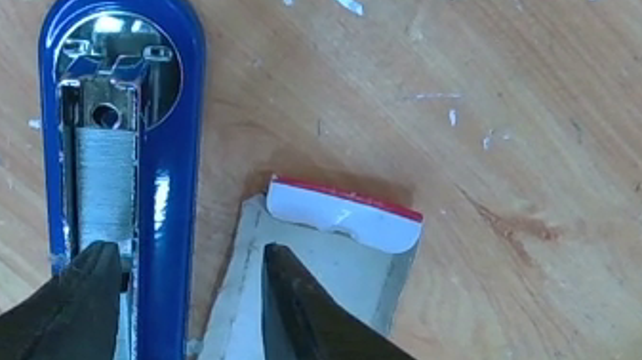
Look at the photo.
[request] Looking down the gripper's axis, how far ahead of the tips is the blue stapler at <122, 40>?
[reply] About 0.042m, forward only.
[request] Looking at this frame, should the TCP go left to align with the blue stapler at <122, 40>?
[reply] Yes.
